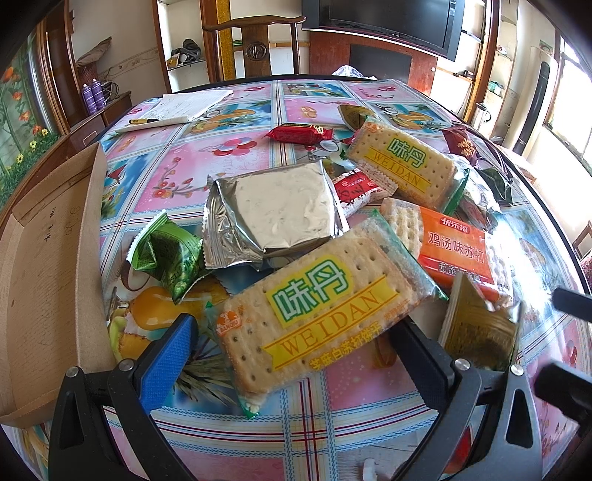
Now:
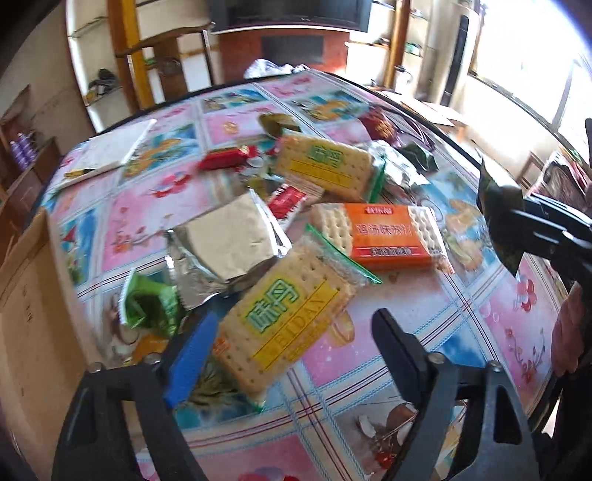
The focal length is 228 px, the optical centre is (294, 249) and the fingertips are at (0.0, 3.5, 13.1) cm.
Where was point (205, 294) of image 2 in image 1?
[234, 258]
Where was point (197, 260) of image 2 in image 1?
[236, 219]
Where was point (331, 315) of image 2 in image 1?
[381, 322]
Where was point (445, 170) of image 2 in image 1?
[518, 208]
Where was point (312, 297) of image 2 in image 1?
[364, 293]
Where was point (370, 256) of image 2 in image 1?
[437, 271]
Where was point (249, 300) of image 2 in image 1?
[284, 276]
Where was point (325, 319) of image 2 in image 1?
[372, 326]
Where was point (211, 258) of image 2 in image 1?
[253, 221]
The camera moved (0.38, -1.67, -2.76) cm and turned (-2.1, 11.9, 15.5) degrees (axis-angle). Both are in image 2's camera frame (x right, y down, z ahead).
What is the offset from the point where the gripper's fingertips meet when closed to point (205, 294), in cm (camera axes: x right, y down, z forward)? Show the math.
In image 1: (234, 258)
Lens distortion: too large to triangulate
Depth by eye ≈ 13.6 cm
Right of the camera ≈ -5.7 cm
Down from the camera ≈ 2.9 cm
From the fingertips = (right, down, depth) - fingertips = (-5.7, 2.9, 13.6) - (0.0, 3.5, 13.1) = (-5.7, -0.6, 0.5) cm
If I closed now, would that point be between the fingertips? no
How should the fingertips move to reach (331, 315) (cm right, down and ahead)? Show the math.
In image 1: (381, 322)
Lens distortion: small
With the camera's turn undone = (381, 322) rotated by (2.1, -11.9, -15.5) degrees = (344, 291)
Parallax in y = 291 - 315 = -24 px
Pixels from centre = 291 - 249 = 42 px
Depth = (focal length · move down - pixels from centre · move ahead) / parallax = (228 · (-1.67) - 42 · (-2.76)) / (-24) = (-380.76 - (-115.92)) / (-24) = -264.84 / (-24) = 11.0 cm
Right of the camera = (x - centre x) · depth / focal length = (331 - 294) · 11.0 / 228 = 1.8 cm
Down from the camera = (y - centre y) · depth / focal length = (315 - 249) · 11.0 / 228 = 3.2 cm
From the fingertips = (right, down, depth) - fingertips = (1.8, 3.2, 11.0) - (0.0, 3.5, 13.1) = (1.8, -0.3, -2.1) cm
If I closed now, would that point be between the fingertips? yes
